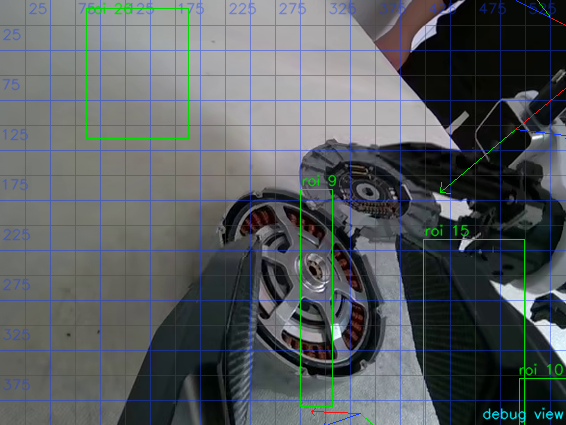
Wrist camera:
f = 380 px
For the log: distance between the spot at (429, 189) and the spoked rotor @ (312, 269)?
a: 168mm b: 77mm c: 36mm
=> b
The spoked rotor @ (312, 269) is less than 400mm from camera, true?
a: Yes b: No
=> a
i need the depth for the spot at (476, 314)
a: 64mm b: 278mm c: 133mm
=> a
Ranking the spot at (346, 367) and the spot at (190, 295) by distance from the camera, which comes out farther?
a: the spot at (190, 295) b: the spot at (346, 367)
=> b
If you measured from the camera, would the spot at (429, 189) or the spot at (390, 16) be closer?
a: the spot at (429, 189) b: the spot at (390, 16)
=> a
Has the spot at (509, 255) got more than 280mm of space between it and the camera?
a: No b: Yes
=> a
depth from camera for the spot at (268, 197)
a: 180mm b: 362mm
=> a
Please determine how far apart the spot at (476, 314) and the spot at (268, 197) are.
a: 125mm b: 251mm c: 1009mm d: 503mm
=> a
